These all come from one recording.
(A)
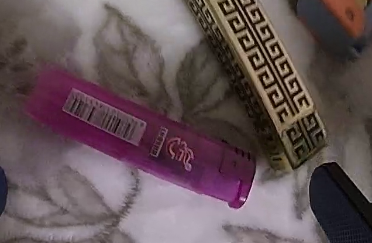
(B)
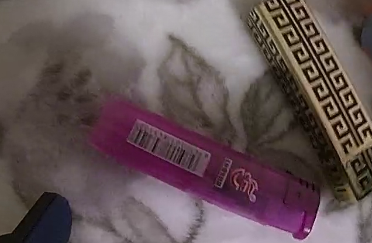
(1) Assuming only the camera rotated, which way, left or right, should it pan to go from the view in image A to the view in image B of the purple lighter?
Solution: Left.
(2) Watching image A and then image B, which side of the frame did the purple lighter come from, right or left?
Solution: Left.
